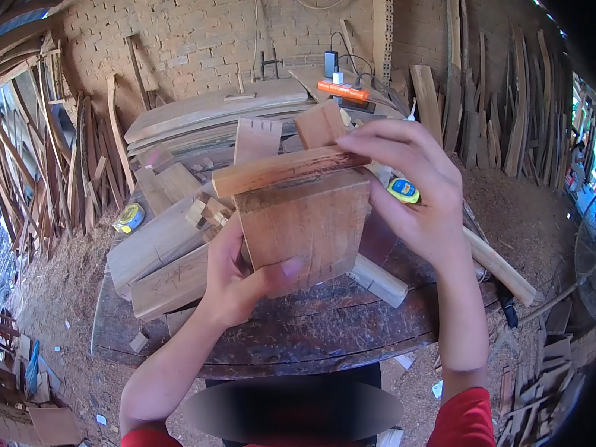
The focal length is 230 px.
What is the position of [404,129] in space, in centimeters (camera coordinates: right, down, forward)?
(7.9, -6.8, 14.4)

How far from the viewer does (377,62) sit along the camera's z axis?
1603mm

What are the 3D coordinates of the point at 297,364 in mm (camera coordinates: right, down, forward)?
(4, 195, 275)

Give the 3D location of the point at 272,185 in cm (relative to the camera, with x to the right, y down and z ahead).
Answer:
(-1.8, -2.7, 16.4)

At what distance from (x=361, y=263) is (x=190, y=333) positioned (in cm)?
24.6

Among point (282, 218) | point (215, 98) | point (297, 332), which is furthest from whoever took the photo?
point (215, 98)

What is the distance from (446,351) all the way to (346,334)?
0.16 meters

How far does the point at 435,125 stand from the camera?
1.82 meters

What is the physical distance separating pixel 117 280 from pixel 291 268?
0.31 m

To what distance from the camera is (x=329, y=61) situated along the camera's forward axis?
807 mm

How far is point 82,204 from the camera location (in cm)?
135.1

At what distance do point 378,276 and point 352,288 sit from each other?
0.146ft

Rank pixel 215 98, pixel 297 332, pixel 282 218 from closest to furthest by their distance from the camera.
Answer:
1. pixel 282 218
2. pixel 297 332
3. pixel 215 98

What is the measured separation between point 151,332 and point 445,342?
438 millimetres

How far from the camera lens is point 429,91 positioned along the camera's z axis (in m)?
1.79

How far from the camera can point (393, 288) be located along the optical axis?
11.88 inches

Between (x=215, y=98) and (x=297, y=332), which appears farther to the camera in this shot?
(x=215, y=98)

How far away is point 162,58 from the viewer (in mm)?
1301

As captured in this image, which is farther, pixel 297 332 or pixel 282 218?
pixel 297 332

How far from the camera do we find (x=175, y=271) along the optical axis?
279mm

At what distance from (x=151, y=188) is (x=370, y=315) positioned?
0.50 meters

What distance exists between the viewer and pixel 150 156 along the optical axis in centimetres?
51.3
